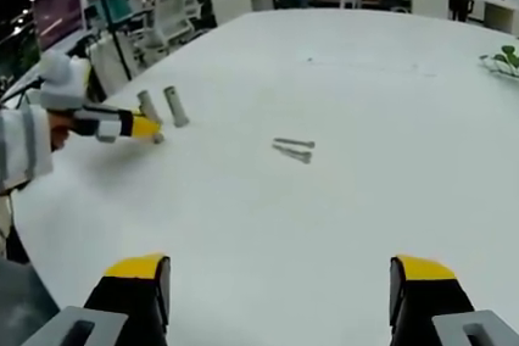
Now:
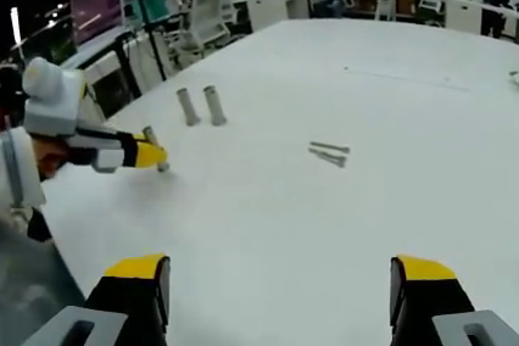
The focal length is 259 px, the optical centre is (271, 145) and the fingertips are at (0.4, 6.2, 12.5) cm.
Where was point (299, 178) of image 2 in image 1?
[265, 177]
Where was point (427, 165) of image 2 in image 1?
[397, 155]
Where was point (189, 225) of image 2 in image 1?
[160, 230]
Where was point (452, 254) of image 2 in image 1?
[433, 248]
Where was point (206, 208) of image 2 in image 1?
[174, 213]
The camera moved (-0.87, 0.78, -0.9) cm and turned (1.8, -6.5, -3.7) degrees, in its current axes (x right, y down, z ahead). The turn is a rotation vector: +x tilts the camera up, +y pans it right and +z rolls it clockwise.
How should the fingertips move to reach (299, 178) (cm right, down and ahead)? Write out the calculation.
In image 1: (265, 177)
Lens distortion: small
Corrected for the turn = (265, 177) rotated by (-1.8, 6.5, 3.7) degrees = (292, 186)
Disparity in y = 186 - 178 = 8 px, too small to triangulate
Estimated depth ~ 29.1 cm
Right of the camera = (x - centre x) * depth / focal length = (299 - 271) * 29.1 / 259 = 3.1 cm
Down from the camera = (y - centre y) * depth / focal length = (178 - 145) * 29.1 / 259 = 3.7 cm
Offset = (right, down, depth) - fingertips = (3.1, 3.7, 29.1) - (0.4, 6.2, 12.5) = (2.7, -2.5, 16.6) cm
Would the fingertips close on that exact spot? no
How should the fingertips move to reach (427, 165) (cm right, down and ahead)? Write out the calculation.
In image 1: (397, 155)
Lens distortion: too large to triangulate
Estimated depth ~ 26.6 cm
Right of the camera ~ 18.3 cm
Down from the camera ~ 2.3 cm
Offset = (right, down, depth) - fingertips = (18.3, 2.3, 26.6) - (0.4, 6.2, 12.5) = (17.9, -3.9, 14.1) cm
Would the fingertips close on that exact spot? no
